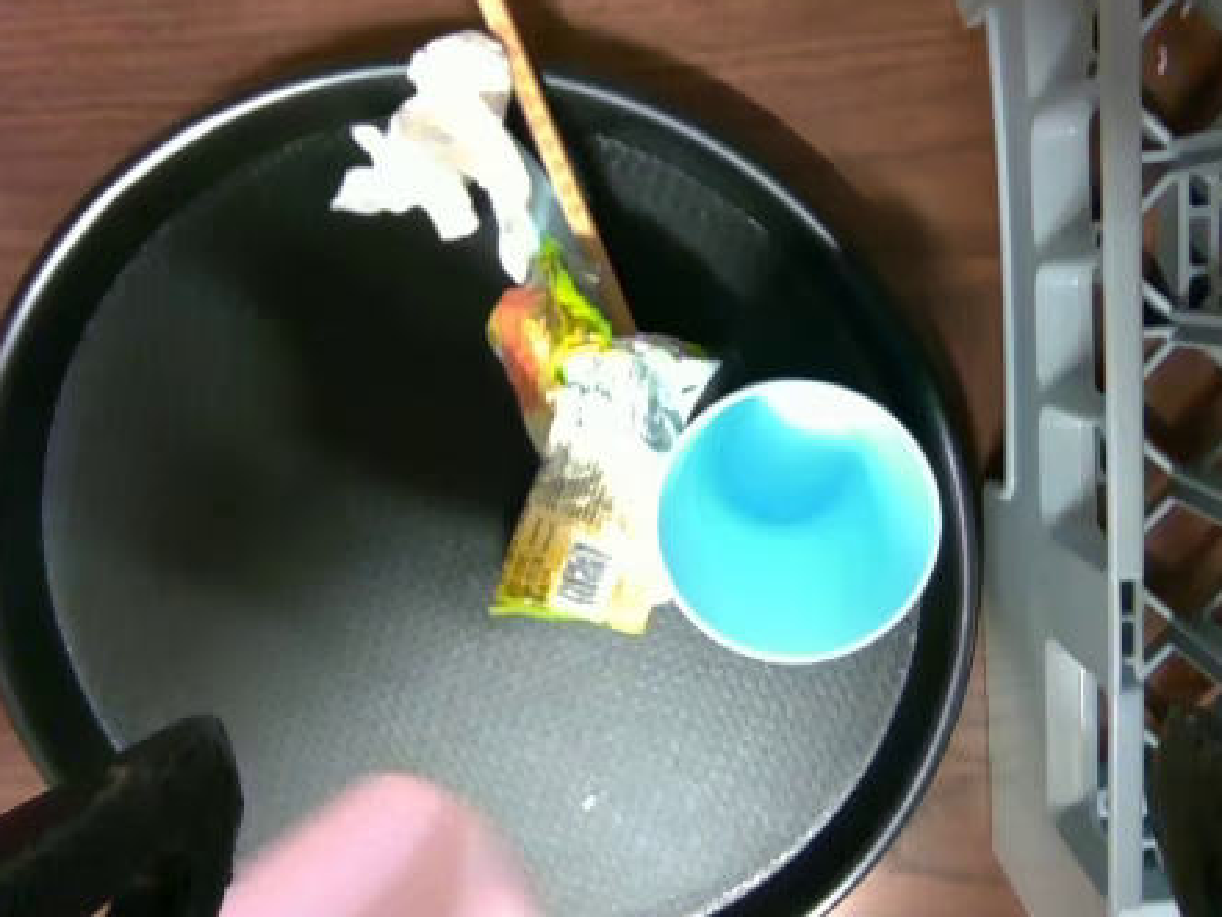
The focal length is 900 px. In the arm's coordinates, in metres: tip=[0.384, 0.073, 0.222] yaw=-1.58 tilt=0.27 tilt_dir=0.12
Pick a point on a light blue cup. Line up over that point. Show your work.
Light blue cup: at (796, 502)
Spot straight below the gripper: (719, 463)
Error right in the picture ~ 0.027 m
Error up in the picture ~ -0.016 m
Picture right, in the arm's axes = (cos(yaw), sin(yaw)) = (cos(-1.58), sin(-1.58)) = (-0.009, -1.000)
Picture up, in the arm's axes = (-sin(yaw), cos(yaw)) = (1.000, -0.009)
Move = error right * picture right + error up * picture up = 0.027 * (-0.009, -1.000) + (-0.016) * (1.000, -0.009) = (-0.016, -0.027) m
Goal = tip + move = (0.384, 0.073) + (-0.016, -0.027) = (0.368, 0.046) m
Length of the move = sqrt((-0.016)**2 + (-0.027)**2) = 0.031 m
Lined up before the move (within 0.02 m)? 0.031 >= 0.02, so no
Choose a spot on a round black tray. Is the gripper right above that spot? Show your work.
Round black tray: at (253, 458)
Spot straight below the gripper: (719, 463)
Error right in the picture ~ -0.171 m
Error up in the picture ~ -0.004 m
Picture right, in the arm's axes = (cos(yaw), sin(yaw)) = (cos(-1.58), sin(-1.58)) = (-0.009, -1.000)
Picture up, in the arm's axes = (-sin(yaw), cos(yaw)) = (1.000, -0.009)
Move = error right * picture right + error up * picture up = -0.171 * (-0.009, -1.000) + (-0.004) * (1.000, -0.009) = (-0.002, 0.171) m
Goal = tip + move = (0.384, 0.073) + (-0.002, 0.171) = (0.382, 0.244) m
Length of the move = sqrt((-0.002)**2 + 0.171**2) = 0.171 m
Lined up (within 0.02 m)? 0.171 >= 0.02, so no
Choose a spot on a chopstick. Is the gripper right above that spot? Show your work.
Chopstick: at (519, 84)
Spot straight below the gripper: (719, 463)
Error right in the picture ~ -0.061 m
Error up in the picture ~ 0.117 m
Picture right, in the arm's axes = (cos(yaw), sin(yaw)) = (cos(-1.58), sin(-1.58)) = (-0.009, -1.000)
Picture up, in the arm's axes = (-sin(yaw), cos(yaw)) = (1.000, -0.009)
Move = error right * picture right + error up * picture up = -0.061 * (-0.009, -1.000) + 0.117 * (1.000, -0.009) = (0.118, 0.060) m
Goal = tip + move = (0.384, 0.073) + (0.118, 0.060) = (0.502, 0.133) m
Length of the move = sqrt(0.118**2 + 0.060**2) = 0.132 m
Lined up (within 0.02 m)? 0.132 >= 0.02, so no
